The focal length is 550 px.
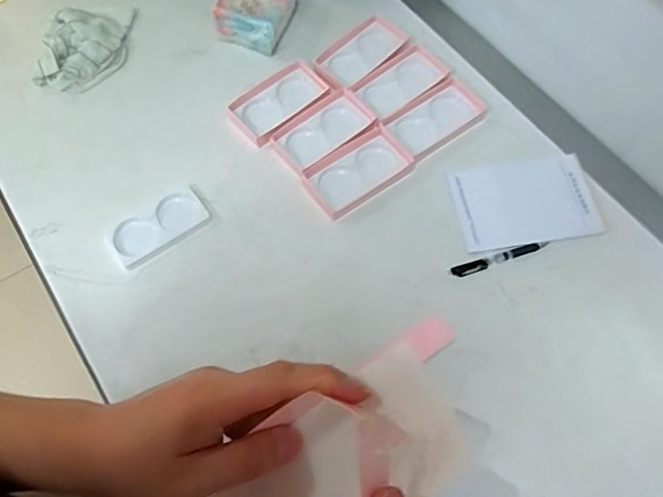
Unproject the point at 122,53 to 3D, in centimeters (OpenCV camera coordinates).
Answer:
(-34.2, -31.9, 89.6)

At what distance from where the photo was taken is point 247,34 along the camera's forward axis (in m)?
0.881

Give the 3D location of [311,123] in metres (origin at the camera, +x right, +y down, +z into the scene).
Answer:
(-0.030, -0.189, 0.837)

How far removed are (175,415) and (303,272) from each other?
1.567ft

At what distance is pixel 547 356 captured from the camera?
0.694 m

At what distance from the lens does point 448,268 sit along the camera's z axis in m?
0.752

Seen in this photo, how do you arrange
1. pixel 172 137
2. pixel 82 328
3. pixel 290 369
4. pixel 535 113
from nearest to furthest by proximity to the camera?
1. pixel 290 369
2. pixel 82 328
3. pixel 172 137
4. pixel 535 113

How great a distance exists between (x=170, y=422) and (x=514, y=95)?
35.84 inches

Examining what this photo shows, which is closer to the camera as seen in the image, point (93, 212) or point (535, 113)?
point (93, 212)

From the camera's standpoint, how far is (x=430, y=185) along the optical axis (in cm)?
80.2

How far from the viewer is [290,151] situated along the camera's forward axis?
2.682ft

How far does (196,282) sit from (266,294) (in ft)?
0.322

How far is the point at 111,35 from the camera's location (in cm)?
90.7

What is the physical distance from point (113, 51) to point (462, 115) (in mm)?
569

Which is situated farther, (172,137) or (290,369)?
(172,137)

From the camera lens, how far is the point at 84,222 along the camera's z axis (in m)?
0.756

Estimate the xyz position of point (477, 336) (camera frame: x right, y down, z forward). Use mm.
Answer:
(185, 112, 714)

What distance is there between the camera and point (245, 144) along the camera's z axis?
819mm

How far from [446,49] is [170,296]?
578 mm

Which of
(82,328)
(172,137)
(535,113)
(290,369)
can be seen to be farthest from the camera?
(535,113)

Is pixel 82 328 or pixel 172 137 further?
pixel 172 137

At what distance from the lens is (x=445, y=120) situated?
0.851 metres

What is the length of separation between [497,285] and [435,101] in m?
0.307
